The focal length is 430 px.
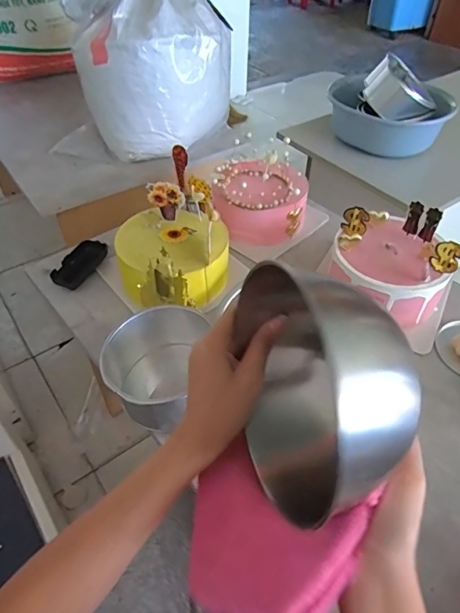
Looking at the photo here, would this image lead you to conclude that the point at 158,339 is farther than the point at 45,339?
No

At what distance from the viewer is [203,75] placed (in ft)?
3.111

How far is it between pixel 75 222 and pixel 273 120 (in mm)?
1612

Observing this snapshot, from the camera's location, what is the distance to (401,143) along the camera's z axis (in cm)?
110.9

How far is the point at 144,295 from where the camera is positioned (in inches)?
25.76

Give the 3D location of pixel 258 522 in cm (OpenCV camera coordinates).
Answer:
(1.9, 14.4, 28.5)

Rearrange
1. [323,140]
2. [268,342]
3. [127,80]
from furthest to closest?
1. [323,140]
2. [127,80]
3. [268,342]

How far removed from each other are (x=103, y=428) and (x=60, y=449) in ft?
0.362

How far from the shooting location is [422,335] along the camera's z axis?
64.2 cm

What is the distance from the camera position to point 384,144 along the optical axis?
1123mm

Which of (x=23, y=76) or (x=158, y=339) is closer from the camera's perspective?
(x=158, y=339)

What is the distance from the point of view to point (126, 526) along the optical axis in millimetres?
320

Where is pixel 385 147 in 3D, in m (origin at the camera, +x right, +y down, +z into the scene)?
(0.412, -0.420, 1.131)

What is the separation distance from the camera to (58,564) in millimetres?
314

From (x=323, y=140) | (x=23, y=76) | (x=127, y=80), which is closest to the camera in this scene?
(x=127, y=80)

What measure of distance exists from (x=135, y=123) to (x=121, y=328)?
1.934ft

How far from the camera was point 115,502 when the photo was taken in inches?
13.03

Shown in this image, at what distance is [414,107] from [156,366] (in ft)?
2.979

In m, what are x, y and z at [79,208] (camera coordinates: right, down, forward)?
(-0.328, -0.213, 0.932)

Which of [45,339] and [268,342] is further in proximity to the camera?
[45,339]

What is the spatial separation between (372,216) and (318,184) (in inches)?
26.78

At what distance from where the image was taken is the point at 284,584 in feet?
0.850

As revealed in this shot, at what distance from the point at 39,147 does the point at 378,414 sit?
1.085m
